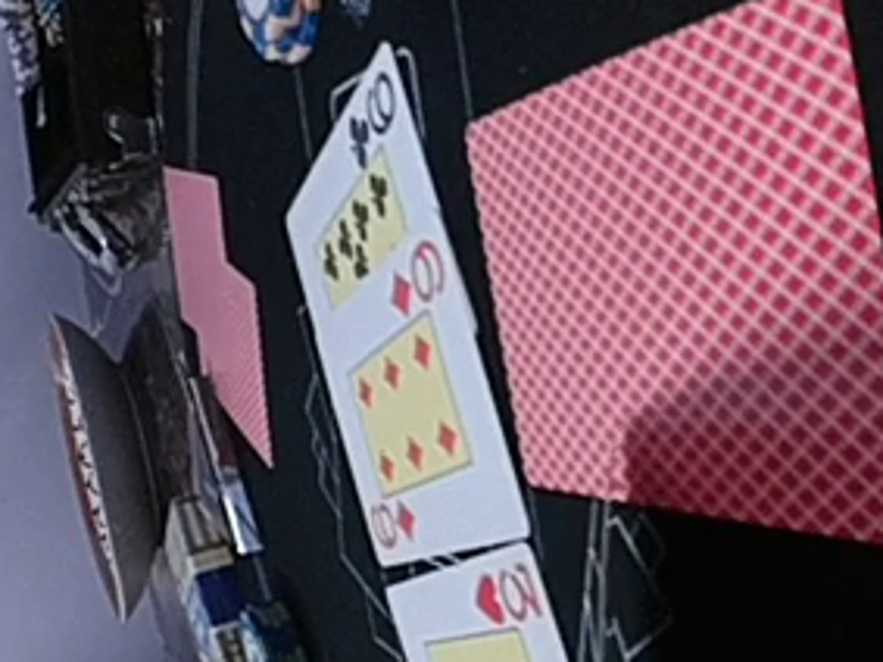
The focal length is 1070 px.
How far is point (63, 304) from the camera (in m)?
0.77
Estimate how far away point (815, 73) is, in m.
0.11
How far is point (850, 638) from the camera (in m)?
0.13
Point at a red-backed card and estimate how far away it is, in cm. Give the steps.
Location: (675, 198)
Endpoints: (652, 45), (728, 517)
Apparent span = sqrt((728 - 652)^2 + (517 - 45)^2) = 478 px
Real span: about 6.3 cm
Distance from the camera = focal length * real span / apparent span = 1070 * 6.3 / 478 = 14.1 cm
